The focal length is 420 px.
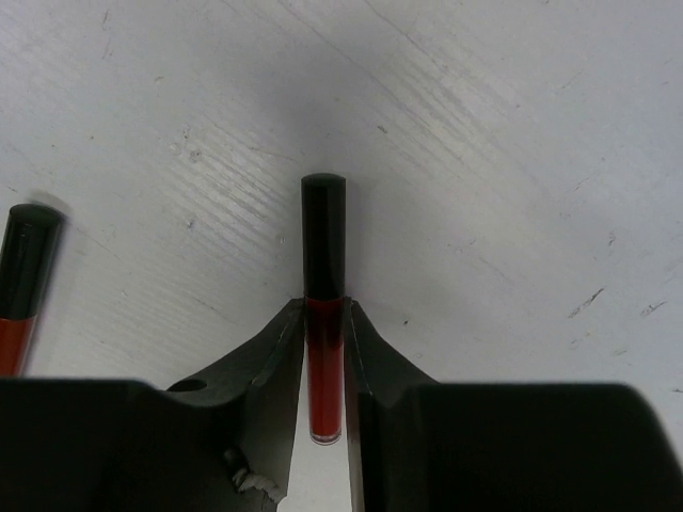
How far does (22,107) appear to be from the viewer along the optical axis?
12.1 centimetres

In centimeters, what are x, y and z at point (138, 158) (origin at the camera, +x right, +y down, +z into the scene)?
(-6.3, -3.2, 12.7)

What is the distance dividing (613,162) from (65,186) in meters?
0.171

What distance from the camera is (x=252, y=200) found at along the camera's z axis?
0.133 meters

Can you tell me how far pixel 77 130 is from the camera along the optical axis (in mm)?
124

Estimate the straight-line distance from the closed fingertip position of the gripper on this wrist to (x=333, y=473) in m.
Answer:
0.085

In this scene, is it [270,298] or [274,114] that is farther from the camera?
[270,298]

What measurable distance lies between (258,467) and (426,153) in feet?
0.320

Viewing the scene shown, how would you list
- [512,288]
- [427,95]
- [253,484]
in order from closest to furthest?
[253,484]
[427,95]
[512,288]

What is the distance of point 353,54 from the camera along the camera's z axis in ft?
0.378

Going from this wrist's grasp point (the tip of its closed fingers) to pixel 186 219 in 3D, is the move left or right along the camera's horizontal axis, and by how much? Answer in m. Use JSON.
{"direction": "left", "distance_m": 0.044}

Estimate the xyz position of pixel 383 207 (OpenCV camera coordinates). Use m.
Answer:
(0.013, -0.018, 0.134)

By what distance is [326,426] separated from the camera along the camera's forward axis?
16.0 centimetres

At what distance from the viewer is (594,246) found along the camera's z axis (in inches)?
5.48

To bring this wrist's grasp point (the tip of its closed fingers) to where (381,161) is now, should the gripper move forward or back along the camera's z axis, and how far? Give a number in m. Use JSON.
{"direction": "back", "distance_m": 0.022}

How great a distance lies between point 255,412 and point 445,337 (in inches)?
4.17

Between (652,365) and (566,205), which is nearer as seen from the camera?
(566,205)

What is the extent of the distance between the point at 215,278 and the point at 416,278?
2.75 inches

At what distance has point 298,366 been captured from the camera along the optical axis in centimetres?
11.3

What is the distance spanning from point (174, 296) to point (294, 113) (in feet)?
0.249

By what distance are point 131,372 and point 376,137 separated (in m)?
0.128

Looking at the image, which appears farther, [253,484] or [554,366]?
[554,366]

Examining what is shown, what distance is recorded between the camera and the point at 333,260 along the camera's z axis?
129mm

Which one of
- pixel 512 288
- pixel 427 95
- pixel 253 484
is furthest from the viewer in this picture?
pixel 512 288

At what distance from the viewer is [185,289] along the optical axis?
0.481 ft

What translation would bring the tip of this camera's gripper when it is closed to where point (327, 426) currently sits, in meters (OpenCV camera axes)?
(0.001, 0.046, 0.010)

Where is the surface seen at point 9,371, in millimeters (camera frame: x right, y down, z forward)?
(-122, 40, 152)
